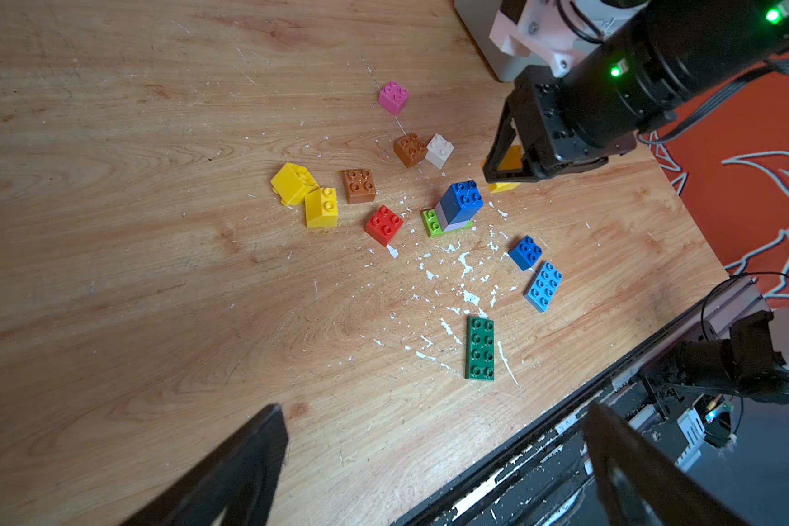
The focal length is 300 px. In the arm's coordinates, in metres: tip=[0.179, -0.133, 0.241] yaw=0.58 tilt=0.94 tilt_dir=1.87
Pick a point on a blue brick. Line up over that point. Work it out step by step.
Blue brick: pixel (540, 295)
Going straight down, the gripper lands at: (348, 399)
Error right in the image ≈ 0.235 m
Error up in the image ≈ 0.115 m
Image right, in the arm's axes = (cos(yaw), sin(yaw)) = (cos(0.58), sin(0.58)) = (0.836, 0.548)
Image up, in the arm's axes = (-sin(yaw), cos(yaw)) = (-0.548, 0.836)
Move = error right · image right + error up · image up = 0.235 · (0.836, 0.548) + 0.115 · (-0.548, 0.836) = (0.133, 0.225) m
Target = tip + move = (0.179, -0.133) + (0.133, 0.225) = (0.312, 0.092) m
Distance to move = √(0.133² + 0.225²) = 0.261 m
Lined up before moving (within 0.02 m)? 0.261 ≥ 0.02, so no
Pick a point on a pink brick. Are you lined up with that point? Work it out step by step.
Pink brick: pixel (393, 95)
Going straight down, the gripper lands at: (348, 399)
Error right in the image ≈ 0.021 m
Error up in the image ≈ 0.359 m
Image right, in the arm's axes = (cos(yaw), sin(yaw)) = (cos(0.58), sin(0.58)) = (0.836, 0.548)
Image up, in the arm's axes = (-sin(yaw), cos(yaw)) = (-0.548, 0.836)
Move = error right · image right + error up · image up = 0.021 · (0.836, 0.548) + 0.359 · (-0.548, 0.836) = (-0.179, 0.312) m
Target = tip + move = (0.179, -0.133) + (-0.179, 0.312) = (0.000, 0.179) m
Distance to move = √((-0.179)² + 0.312²) = 0.360 m
Lined up (within 0.02 m)? 0.360 ≥ 0.02, so no
